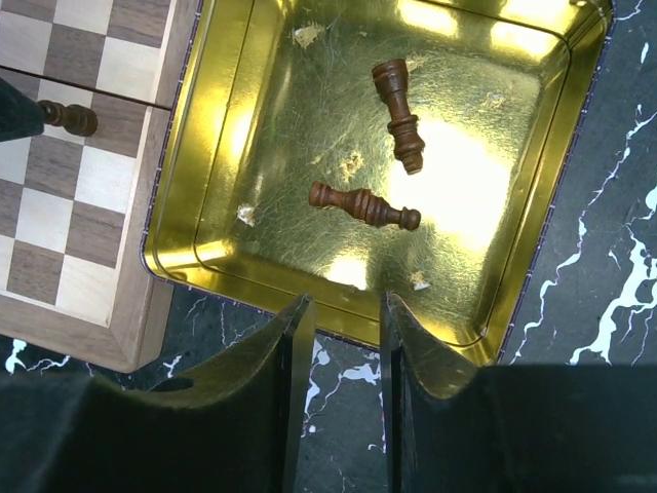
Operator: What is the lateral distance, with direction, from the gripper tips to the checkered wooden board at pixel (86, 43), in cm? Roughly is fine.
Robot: About 14 cm left.
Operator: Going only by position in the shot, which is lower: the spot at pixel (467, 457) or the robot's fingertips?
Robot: The spot at pixel (467, 457) is lower in the shot.
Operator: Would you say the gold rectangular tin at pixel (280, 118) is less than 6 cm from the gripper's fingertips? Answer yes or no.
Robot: No
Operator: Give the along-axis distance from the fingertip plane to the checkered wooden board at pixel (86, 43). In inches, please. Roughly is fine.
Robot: Around 6 in forward.
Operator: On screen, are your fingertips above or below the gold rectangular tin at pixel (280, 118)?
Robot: In the picture, the fingertips are below the gold rectangular tin at pixel (280, 118).
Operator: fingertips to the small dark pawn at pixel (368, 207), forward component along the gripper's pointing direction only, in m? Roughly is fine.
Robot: Roughly 0.08 m.
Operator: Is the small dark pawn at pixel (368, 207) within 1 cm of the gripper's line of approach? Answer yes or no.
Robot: No
